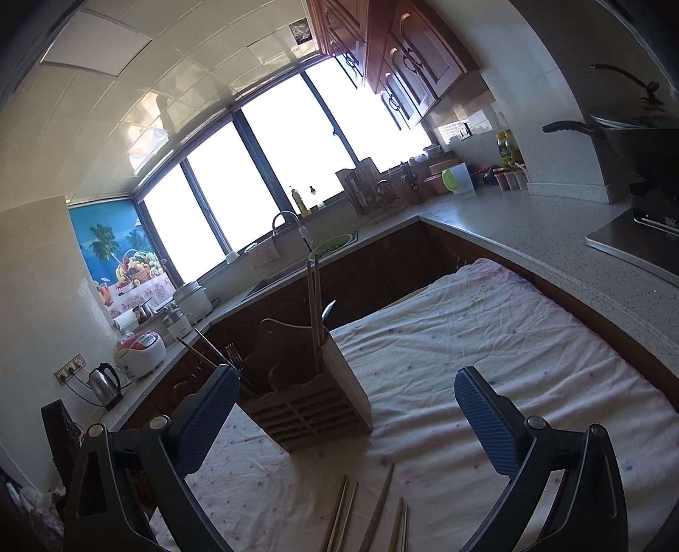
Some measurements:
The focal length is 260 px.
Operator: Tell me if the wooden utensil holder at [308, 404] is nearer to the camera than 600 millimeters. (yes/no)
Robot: Yes.
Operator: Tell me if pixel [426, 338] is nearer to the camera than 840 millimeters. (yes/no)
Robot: Yes.
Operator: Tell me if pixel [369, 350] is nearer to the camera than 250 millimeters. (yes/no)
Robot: No.
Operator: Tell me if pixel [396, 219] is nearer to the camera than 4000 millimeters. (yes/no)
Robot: Yes.
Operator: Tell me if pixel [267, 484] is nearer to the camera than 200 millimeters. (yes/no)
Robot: No.
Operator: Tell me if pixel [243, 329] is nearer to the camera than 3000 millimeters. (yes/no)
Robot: Yes.
